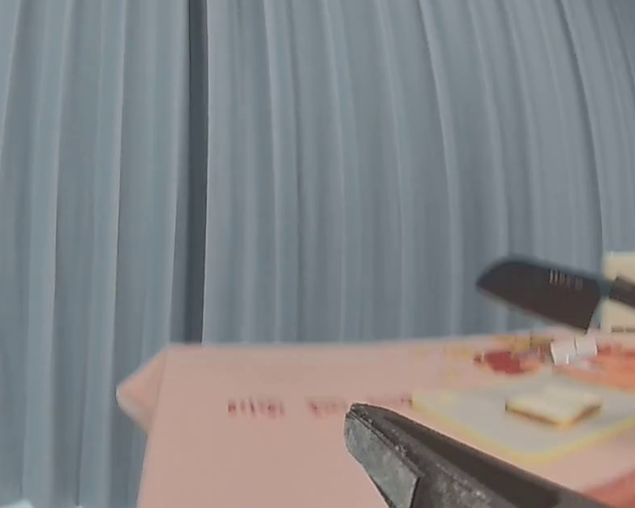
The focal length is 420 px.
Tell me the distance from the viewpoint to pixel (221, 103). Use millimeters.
approximately 1234 mm
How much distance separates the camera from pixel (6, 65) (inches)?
approximately 39.3 in
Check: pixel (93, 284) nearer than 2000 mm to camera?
yes
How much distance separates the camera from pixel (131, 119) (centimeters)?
approximately 115.2 cm
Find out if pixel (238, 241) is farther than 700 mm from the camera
yes
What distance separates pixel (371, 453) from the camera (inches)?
approximately 3.8 in
